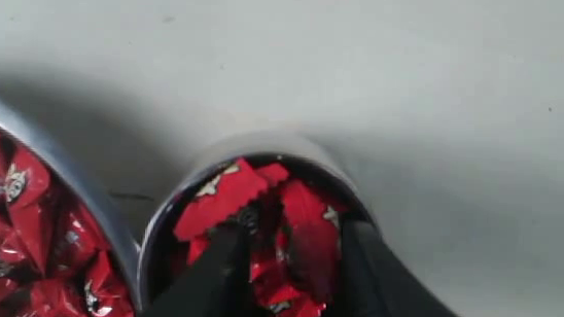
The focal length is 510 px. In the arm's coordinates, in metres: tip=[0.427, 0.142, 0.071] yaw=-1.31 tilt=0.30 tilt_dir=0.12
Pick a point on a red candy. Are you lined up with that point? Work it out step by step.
Red candy: pixel (108, 302)
Spot straight below the gripper: (296, 250)
Offset right in the image ≈ -0.065 m
Offset up in the image ≈ -0.039 m
Image right, in the arm's axes = (cos(yaw), sin(yaw)) = (cos(-1.31), sin(-1.31)) = (0.258, -0.966)
Image up, in the arm's axes = (-sin(yaw), cos(yaw)) = (0.966, 0.258)
Move = offset right × image right + offset up × image up = -0.065 × (0.258, -0.966) + (-0.039) × (0.966, 0.258) = (-0.054, 0.053) m
New position = tip + move = (0.427, 0.142) + (-0.054, 0.053) = (0.373, 0.195) m
Distance to move = √((-0.054)² + 0.053²) = 0.076 m
Lined up (within 0.02 m)? 0.076 ≥ 0.02, so no
